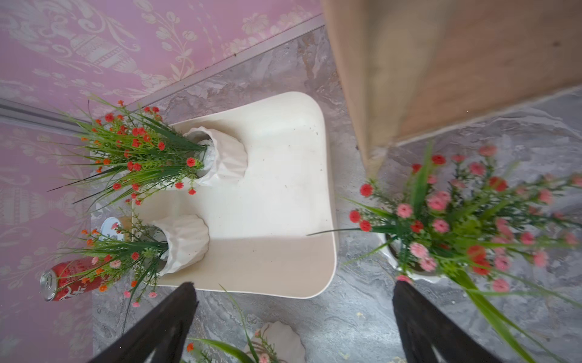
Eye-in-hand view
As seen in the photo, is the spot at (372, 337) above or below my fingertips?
In the photo, the spot at (372, 337) is below the fingertips.

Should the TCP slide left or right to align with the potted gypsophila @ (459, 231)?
Right for the potted gypsophila @ (459, 231).

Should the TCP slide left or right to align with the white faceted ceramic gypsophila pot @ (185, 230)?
Left for the white faceted ceramic gypsophila pot @ (185, 230).

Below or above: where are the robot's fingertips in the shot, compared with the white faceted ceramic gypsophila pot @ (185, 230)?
The robot's fingertips appear below the white faceted ceramic gypsophila pot @ (185, 230) in the shot.

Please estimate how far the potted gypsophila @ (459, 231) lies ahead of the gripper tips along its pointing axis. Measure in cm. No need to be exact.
Close to 5 centimeters.

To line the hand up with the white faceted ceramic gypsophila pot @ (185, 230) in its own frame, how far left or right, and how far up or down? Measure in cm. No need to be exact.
The sideways and vertical offset from the gripper's axis to the white faceted ceramic gypsophila pot @ (185, 230) is 19 centimeters to the left and 15 centimeters down.

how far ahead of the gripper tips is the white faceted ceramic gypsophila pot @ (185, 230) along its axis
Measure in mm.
About 217 millimeters.

